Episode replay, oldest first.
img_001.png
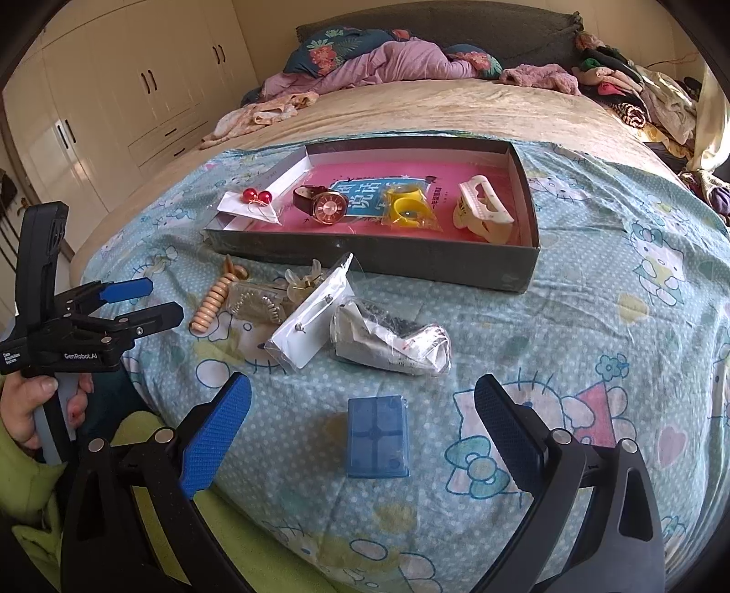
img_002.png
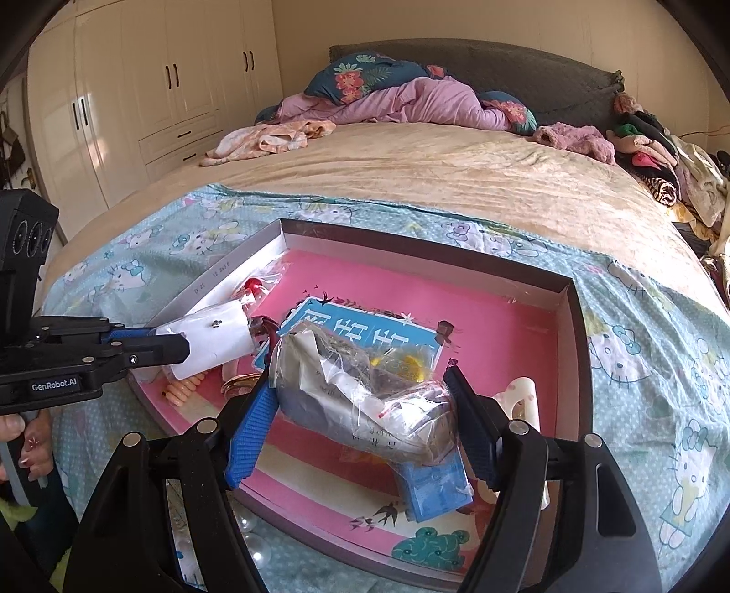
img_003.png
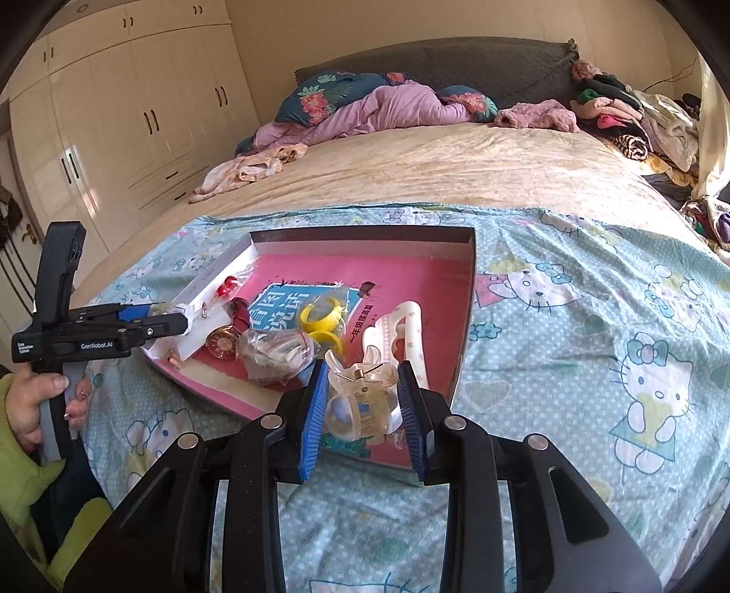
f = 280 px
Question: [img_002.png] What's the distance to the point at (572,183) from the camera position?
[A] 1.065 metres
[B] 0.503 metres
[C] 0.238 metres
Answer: B

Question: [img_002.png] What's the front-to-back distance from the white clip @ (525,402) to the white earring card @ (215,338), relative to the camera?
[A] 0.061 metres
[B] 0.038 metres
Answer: B

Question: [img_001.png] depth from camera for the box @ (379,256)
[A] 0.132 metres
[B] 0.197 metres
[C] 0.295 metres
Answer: B

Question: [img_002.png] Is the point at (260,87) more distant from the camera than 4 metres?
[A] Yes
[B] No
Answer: B

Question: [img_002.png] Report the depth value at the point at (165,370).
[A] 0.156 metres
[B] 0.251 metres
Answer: A

